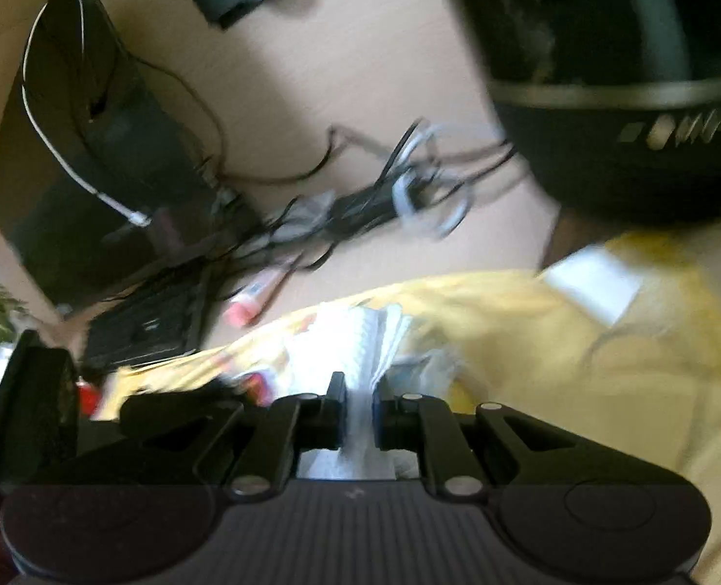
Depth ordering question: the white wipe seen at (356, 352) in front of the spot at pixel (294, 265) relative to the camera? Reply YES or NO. YES
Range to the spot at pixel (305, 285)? 41.4 centimetres
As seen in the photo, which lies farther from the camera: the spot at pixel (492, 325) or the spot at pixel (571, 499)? The spot at pixel (492, 325)
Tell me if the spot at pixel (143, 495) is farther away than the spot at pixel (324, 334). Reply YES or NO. NO
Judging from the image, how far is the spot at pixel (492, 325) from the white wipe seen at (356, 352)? 15.0 centimetres
